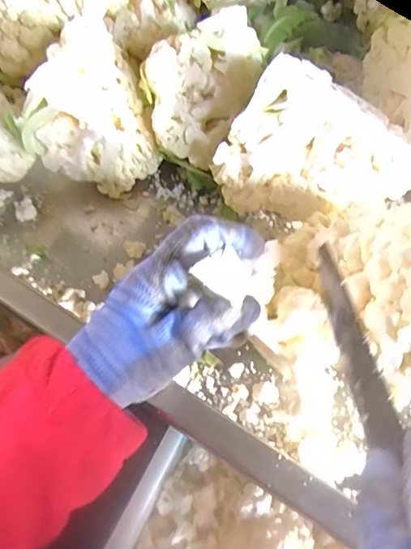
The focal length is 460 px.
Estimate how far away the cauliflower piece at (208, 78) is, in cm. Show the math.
Endpoints: (245, 6), (162, 151)
Physical size ≈ 14.3 cm
Size in the image = √((245 - 162)² + (151 - 6)²) = 167 px
Distance from the camera = focal length × physical size / size in the image = 460 × 14.3 / 167 = 39.4 cm
